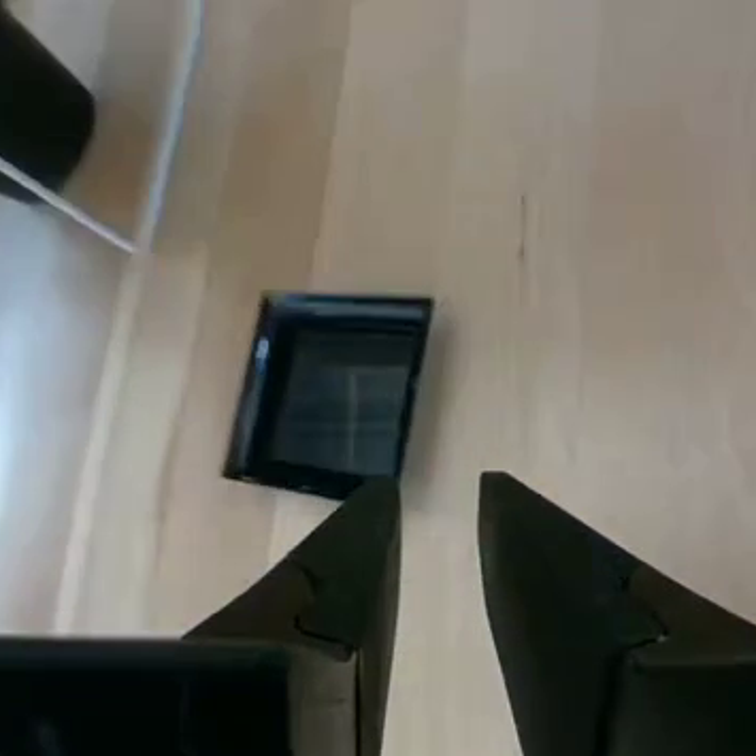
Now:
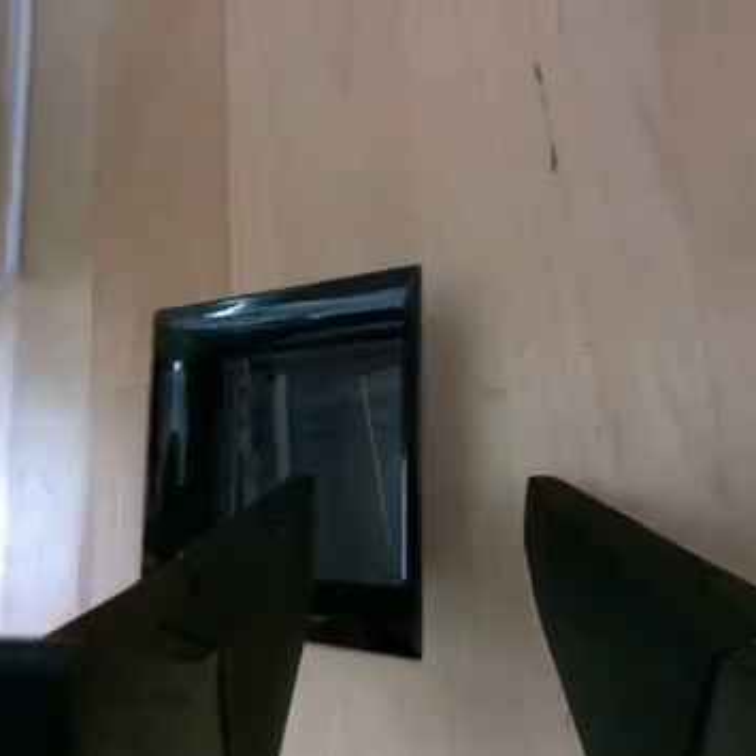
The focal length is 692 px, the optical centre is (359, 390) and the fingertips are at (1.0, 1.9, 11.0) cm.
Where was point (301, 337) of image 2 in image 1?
[353, 325]
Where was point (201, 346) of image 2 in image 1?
[288, 319]
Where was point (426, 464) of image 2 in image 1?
[410, 444]
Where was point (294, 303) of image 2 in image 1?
[357, 305]
